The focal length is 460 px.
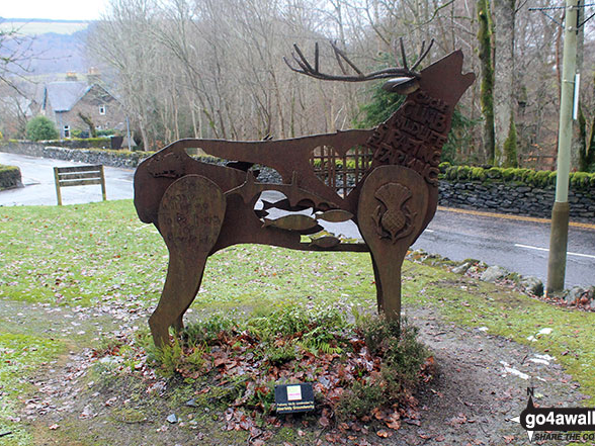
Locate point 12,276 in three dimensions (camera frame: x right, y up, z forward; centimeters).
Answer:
(-513, -97, 847)

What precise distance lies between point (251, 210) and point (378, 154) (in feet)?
4.61

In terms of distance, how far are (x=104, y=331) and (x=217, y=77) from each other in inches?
842

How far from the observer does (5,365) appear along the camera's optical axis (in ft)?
16.6

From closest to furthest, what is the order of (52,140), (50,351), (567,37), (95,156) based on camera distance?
(50,351)
(567,37)
(95,156)
(52,140)

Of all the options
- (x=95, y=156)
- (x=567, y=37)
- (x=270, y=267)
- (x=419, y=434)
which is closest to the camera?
(x=419, y=434)

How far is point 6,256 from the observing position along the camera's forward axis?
9.70 meters

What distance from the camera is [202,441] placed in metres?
3.81

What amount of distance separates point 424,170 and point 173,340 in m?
3.17

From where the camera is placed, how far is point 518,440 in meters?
3.75

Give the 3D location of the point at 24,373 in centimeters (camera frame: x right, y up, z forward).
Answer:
(-287, -159, 495)

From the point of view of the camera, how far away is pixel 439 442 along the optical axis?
3751mm

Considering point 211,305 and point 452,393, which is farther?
point 211,305

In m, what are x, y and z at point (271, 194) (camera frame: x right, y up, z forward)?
(-1.15, 1.27, 20.66)

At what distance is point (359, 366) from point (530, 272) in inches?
239

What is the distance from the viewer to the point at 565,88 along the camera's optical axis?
7.18 m

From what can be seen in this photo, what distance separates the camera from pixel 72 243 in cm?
1108

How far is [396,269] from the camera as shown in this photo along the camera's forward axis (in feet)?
15.6

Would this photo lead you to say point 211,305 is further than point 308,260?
No

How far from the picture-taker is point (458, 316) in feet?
21.1

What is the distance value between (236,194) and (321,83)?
72.4ft

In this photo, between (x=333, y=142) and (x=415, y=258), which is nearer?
(x=333, y=142)

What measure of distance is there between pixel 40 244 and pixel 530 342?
33.9 feet
